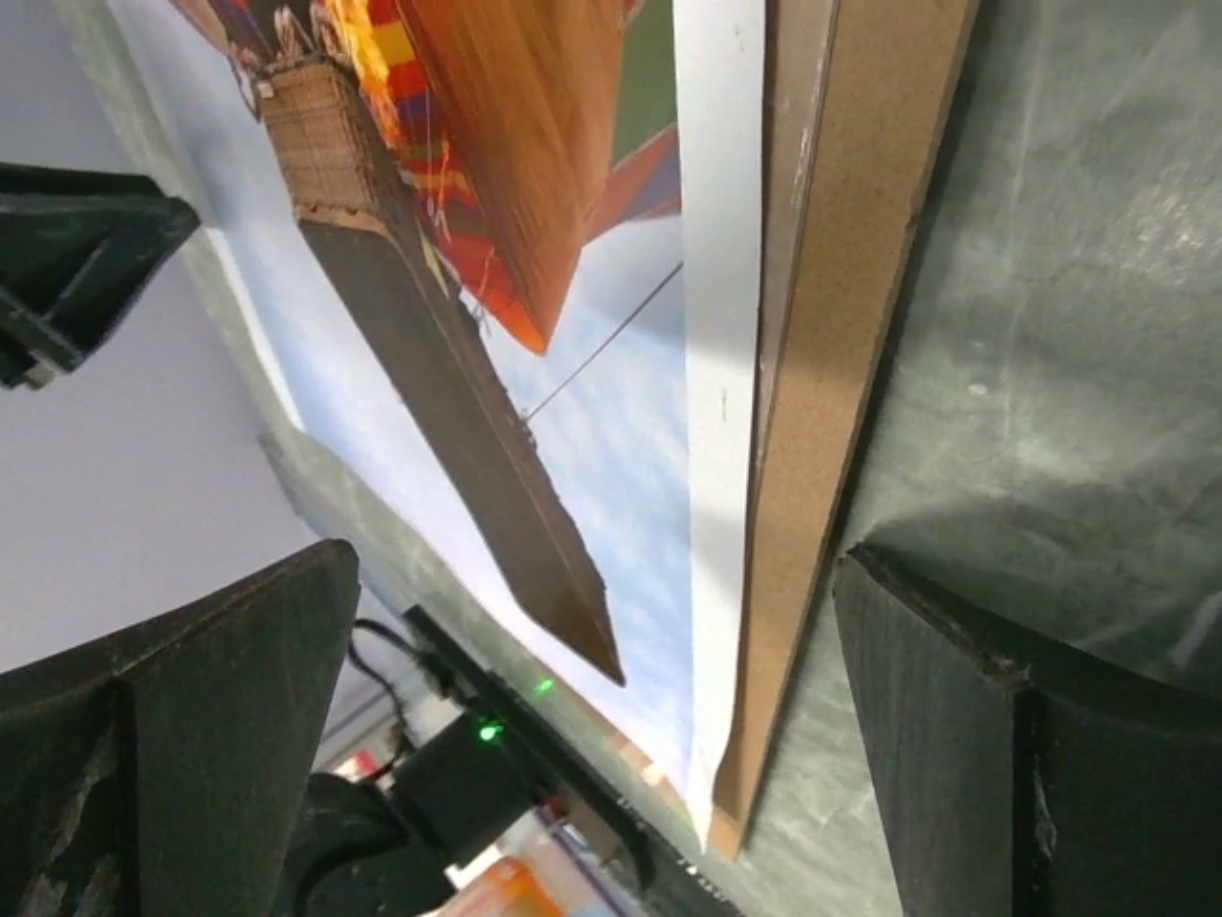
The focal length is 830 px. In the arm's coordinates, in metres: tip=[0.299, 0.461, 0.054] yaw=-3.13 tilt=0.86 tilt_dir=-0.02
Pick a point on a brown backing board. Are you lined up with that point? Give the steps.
Brown backing board: at (896, 46)
Spot straight below the gripper: (715, 475)
Error right in the image ≈ 0.016 m
Error up in the image ≈ 0.086 m
Image right, in the arm's axes = (cos(yaw), sin(yaw)) = (cos(-3.13), sin(-3.13)) = (-1.000, -0.012)
Image up, in the arm's axes = (-sin(yaw), cos(yaw)) = (0.012, -1.000)
Move = error right * image right + error up * image up = 0.016 * (-1.000, -0.012) + 0.086 * (0.012, -1.000) = (-0.015, -0.086) m
Target = tip + move = (0.299, 0.461) + (-0.015, -0.086) = (0.284, 0.375) m
Distance to move = sqrt((-0.015)^2 + (-0.086)^2) = 0.087 m
Lined up (within 0.02 m)? 0.087 >= 0.02, so no
